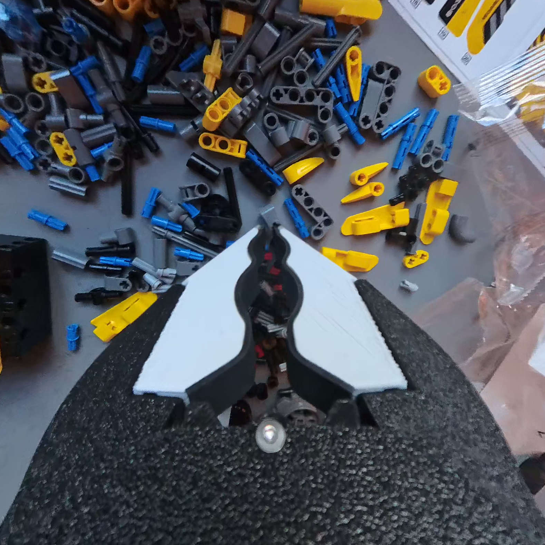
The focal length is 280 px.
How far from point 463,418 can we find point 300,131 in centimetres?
12.4

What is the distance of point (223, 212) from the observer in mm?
149

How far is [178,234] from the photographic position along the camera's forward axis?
0.492 feet

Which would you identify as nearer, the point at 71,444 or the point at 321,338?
the point at 71,444

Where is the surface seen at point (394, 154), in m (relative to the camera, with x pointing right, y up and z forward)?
(0.068, 0.067, 0.153)

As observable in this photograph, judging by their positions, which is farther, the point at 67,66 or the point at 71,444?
the point at 67,66

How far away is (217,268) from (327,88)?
10.4 cm

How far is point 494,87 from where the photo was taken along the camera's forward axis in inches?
5.04

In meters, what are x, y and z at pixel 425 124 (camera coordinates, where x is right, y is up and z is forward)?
(0.082, 0.081, 0.145)

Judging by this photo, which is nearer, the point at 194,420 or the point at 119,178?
the point at 194,420

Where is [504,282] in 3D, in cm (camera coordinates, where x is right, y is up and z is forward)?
(13.6, -0.5, 16.3)

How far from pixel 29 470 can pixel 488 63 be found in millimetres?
235

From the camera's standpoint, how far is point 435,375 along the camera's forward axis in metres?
0.068

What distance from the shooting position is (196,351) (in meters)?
0.073

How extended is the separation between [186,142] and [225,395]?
0.400ft

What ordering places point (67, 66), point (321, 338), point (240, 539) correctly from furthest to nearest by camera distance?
1. point (67, 66)
2. point (321, 338)
3. point (240, 539)

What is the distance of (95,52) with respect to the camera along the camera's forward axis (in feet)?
0.395

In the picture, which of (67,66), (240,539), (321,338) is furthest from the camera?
(67,66)

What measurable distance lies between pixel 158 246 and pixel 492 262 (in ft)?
0.691

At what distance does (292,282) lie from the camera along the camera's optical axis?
0.101 metres

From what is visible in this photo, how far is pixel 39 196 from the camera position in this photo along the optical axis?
0.138 meters

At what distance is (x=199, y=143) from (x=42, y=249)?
96 mm

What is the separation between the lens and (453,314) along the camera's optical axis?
19.3 cm
